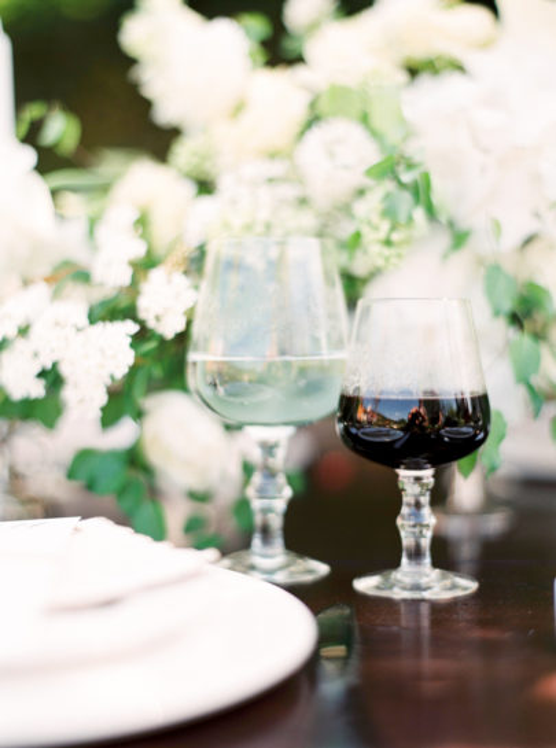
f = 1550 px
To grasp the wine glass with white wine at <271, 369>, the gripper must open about 7.9 centimeters.
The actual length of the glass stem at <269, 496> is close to 7.6 centimeters.
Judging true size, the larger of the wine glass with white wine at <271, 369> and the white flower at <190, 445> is the wine glass with white wine.
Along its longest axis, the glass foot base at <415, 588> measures 6.0 centimeters.
